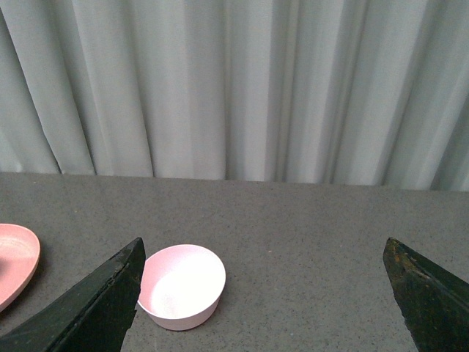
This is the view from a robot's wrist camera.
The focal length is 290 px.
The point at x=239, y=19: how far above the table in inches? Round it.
13 in.
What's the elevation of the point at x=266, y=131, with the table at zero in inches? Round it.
5 in.
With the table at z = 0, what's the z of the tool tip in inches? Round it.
12 in.
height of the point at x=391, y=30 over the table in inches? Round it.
13 in.
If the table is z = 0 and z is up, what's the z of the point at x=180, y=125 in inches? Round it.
5 in.
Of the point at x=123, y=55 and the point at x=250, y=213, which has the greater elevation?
The point at x=123, y=55.
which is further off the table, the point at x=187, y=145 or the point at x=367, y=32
The point at x=367, y=32.
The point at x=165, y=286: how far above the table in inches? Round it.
0 in.
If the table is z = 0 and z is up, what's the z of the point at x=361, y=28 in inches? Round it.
13 in.
